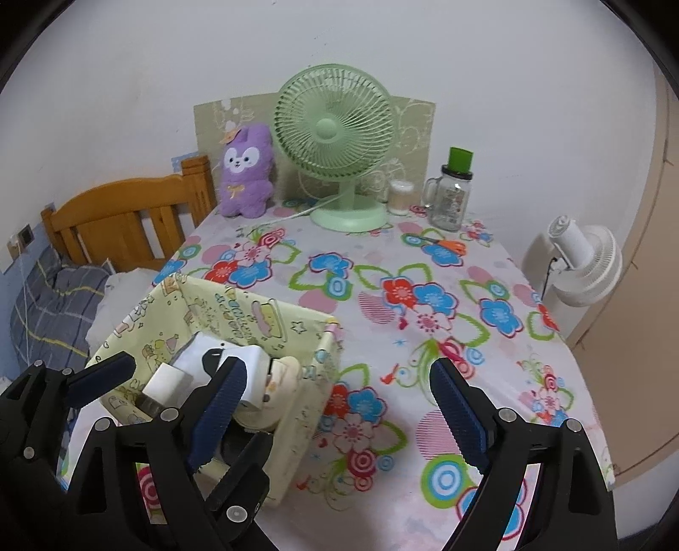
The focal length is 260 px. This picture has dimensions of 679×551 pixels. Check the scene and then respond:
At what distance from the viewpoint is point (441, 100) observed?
463 mm

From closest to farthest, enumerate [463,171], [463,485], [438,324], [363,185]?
1. [463,485]
2. [438,324]
3. [463,171]
4. [363,185]

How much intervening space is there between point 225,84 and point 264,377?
2.110 feet

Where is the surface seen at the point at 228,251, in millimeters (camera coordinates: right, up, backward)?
(-204, 74, -457)

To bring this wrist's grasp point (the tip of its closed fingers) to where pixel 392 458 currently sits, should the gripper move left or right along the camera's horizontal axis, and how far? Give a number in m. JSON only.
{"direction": "right", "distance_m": 0.051}

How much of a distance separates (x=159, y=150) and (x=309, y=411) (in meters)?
0.762

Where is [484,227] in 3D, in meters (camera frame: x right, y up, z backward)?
(0.375, 0.160, -0.576)

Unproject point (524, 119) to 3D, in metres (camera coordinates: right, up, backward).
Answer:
(0.503, 0.459, -0.450)

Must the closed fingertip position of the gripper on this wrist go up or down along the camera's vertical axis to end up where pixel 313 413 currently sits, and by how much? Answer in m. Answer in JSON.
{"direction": "down", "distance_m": 0.057}

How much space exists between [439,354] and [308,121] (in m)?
0.391

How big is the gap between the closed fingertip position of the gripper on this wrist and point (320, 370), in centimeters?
5.3

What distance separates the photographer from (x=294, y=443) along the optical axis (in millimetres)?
149

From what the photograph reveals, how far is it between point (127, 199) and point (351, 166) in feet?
2.229

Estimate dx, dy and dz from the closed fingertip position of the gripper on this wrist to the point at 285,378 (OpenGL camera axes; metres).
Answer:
(-0.047, -0.042, -0.092)

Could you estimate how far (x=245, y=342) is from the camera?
0.863ft

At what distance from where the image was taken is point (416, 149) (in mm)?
554

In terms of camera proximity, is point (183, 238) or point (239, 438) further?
point (183, 238)

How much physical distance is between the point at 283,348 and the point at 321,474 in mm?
127

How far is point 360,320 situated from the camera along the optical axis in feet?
1.106

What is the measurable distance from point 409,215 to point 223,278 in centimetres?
43.8

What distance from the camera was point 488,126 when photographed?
0.488m

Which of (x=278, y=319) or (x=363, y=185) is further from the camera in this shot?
(x=363, y=185)

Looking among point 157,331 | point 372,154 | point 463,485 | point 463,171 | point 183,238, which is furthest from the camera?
point 183,238

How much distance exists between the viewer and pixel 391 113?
0.332 m

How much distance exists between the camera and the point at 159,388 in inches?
8.26

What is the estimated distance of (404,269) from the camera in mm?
425
